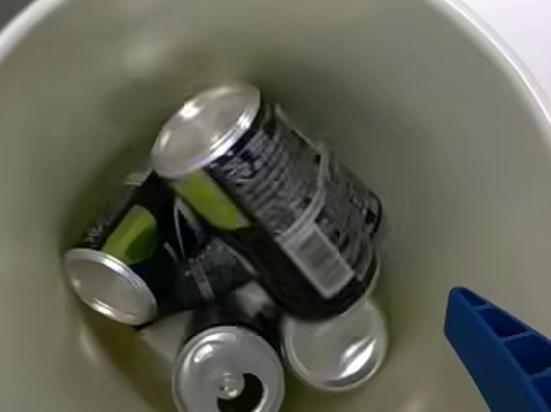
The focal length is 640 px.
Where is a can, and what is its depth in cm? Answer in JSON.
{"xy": [351, 349], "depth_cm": 28.7}
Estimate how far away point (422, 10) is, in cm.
21.4
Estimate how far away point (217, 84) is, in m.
0.300
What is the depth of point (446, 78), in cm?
22.9
